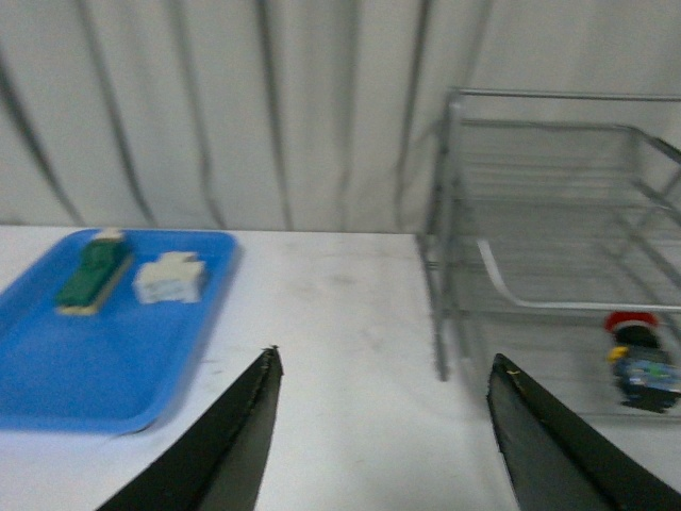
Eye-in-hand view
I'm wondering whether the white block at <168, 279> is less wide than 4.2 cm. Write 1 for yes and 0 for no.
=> 0
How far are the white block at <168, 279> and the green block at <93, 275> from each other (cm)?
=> about 11.1 cm
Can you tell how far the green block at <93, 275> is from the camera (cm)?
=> about 56.3 cm
